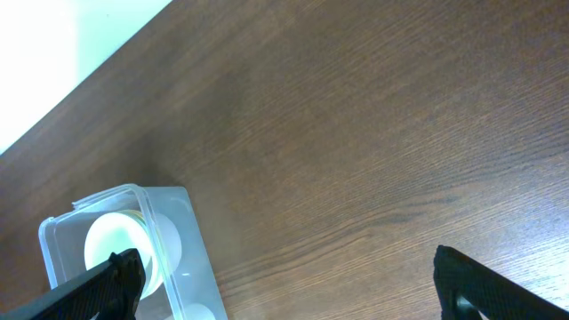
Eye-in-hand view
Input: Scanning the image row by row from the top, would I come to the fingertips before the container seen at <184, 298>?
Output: yes
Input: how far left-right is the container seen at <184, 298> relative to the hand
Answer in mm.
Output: left by 112 millimeters
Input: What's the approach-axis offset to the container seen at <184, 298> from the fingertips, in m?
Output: about 0.158 meters
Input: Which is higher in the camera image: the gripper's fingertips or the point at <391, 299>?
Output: the gripper's fingertips
